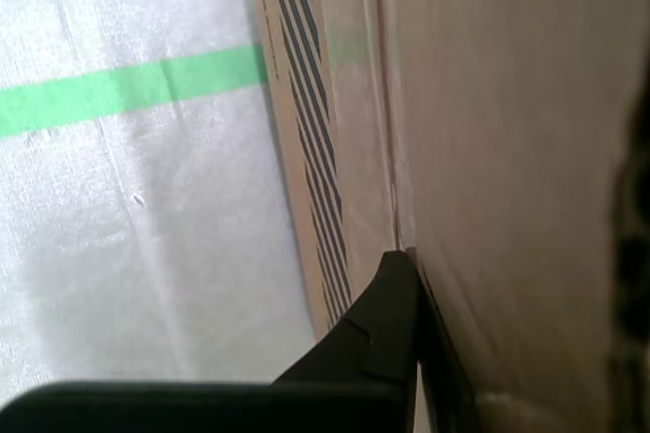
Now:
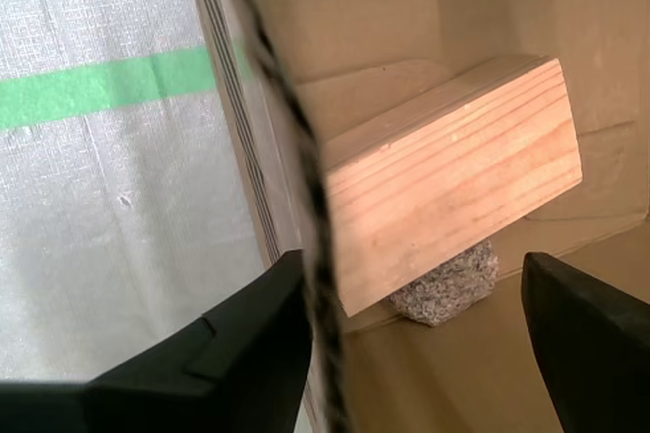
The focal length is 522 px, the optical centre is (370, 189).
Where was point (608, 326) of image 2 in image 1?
on the gripper
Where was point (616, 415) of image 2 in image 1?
on the gripper
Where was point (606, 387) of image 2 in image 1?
on the gripper
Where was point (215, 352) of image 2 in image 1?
on the gripper
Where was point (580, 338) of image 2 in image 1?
on the gripper
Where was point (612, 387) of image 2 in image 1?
on the gripper
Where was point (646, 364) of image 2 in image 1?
on the gripper
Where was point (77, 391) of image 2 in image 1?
on the gripper
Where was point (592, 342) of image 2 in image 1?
on the gripper
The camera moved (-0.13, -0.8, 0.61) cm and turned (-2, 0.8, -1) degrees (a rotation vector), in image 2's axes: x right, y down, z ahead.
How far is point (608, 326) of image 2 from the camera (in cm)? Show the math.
In image 1: it moves with the camera, so can't triangulate
Depth ≈ 7.3 cm
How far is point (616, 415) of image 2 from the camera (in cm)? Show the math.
In image 1: it moves with the camera, so can't triangulate
Depth ≈ 7.2 cm
